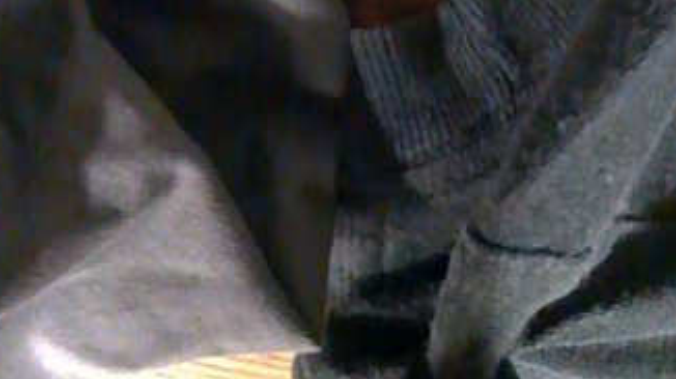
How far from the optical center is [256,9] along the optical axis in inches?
3.50

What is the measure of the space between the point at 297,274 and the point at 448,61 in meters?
0.037

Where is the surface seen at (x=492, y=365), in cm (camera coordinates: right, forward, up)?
(1.9, 8.4, -2.2)

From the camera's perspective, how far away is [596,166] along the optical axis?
3.57 inches

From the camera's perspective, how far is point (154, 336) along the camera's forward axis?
89 millimetres

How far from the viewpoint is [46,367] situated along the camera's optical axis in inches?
3.67

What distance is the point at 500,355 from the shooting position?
88 mm

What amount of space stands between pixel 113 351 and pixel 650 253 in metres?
0.079

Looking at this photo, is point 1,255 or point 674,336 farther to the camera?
point 674,336

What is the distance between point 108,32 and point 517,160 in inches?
2.16

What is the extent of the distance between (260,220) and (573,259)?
4.6 centimetres

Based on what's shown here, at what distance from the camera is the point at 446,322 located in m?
0.094

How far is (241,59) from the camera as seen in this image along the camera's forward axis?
92mm

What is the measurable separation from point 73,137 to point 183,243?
1.6cm

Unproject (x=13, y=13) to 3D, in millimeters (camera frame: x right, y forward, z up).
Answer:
(-33, 77, 19)

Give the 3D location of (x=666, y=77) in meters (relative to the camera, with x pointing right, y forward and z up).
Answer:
(0.046, 0.087, 0.016)

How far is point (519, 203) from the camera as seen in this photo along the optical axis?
9.2 centimetres

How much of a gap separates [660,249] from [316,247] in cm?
5.6

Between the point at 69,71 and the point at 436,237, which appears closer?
the point at 69,71

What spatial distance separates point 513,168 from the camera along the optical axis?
0.092 m
